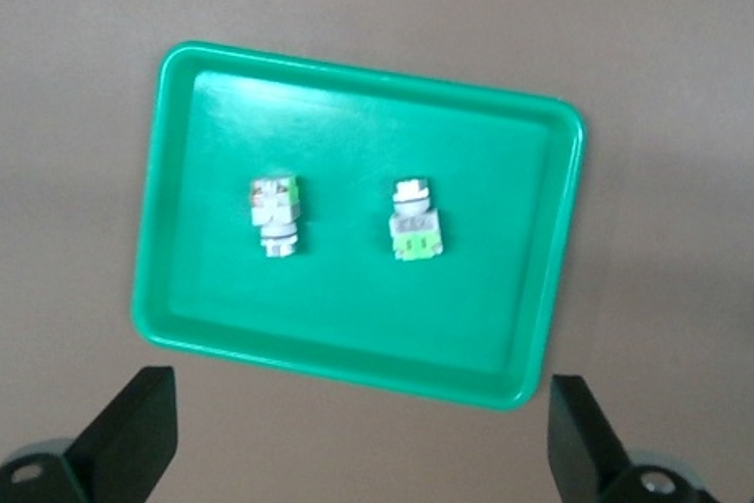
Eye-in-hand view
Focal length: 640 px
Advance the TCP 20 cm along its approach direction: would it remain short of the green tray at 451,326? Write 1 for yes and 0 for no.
1

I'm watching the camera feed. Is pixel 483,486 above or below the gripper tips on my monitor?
below

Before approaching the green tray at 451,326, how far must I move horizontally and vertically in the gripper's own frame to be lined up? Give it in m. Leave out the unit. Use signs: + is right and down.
(0.050, 0.101)

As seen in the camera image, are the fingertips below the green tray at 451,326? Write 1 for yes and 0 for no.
1

